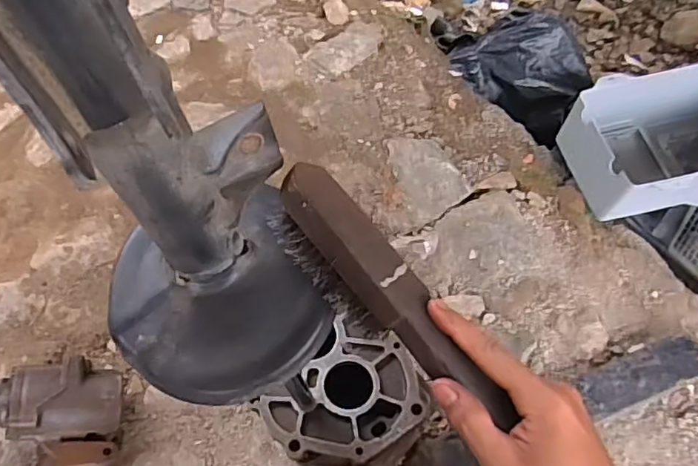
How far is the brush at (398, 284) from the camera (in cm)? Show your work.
Edges: (290, 169), (506, 432)
Physical size across the view ≈ 21.6 cm
Size in pixels = √((506 − 290)² + (432 − 169)²) = 340 px
Focal length ≈ 570 px
Distance from the camera = focal length × physical size ÷ size in pixels = 570 × 21.6 ÷ 340 = 36.2 cm
